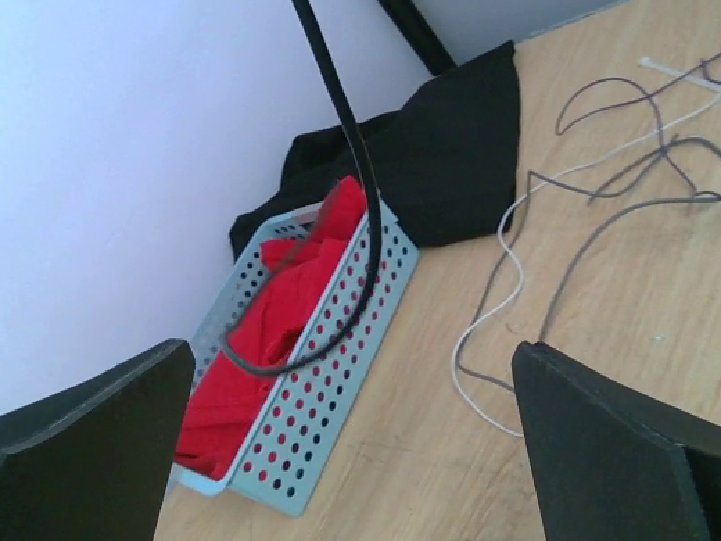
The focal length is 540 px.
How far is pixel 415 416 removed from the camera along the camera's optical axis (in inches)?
16.07

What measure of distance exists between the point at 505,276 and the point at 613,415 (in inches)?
14.09

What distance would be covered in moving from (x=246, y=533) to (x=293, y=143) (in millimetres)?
454

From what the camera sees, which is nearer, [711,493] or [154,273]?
[711,493]

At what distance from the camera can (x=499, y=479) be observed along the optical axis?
32.9 cm

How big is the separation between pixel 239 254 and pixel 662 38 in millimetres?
483

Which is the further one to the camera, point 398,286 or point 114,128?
point 114,128

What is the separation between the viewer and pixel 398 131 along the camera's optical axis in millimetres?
629

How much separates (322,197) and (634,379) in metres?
0.402

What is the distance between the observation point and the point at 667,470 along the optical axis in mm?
75

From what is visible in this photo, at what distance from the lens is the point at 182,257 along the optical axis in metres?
0.624

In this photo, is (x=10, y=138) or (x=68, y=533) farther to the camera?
(x=10, y=138)

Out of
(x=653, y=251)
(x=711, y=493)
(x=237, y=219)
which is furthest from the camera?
(x=237, y=219)

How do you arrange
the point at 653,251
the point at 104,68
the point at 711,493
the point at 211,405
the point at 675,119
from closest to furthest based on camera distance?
1. the point at 711,493
2. the point at 653,251
3. the point at 675,119
4. the point at 211,405
5. the point at 104,68

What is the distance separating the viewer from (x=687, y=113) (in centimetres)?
42.1

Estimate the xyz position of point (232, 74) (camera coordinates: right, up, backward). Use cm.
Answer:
(-15.6, 23.8, -66.6)

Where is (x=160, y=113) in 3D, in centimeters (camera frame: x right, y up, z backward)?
(-22.6, 17.7, -61.2)

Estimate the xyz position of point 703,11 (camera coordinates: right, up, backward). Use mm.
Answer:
(298, 225, -485)

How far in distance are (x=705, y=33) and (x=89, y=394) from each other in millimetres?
545

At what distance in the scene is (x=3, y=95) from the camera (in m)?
0.520

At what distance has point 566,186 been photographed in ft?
1.498

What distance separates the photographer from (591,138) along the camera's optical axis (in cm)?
47.8

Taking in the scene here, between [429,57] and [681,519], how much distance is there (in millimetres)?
856
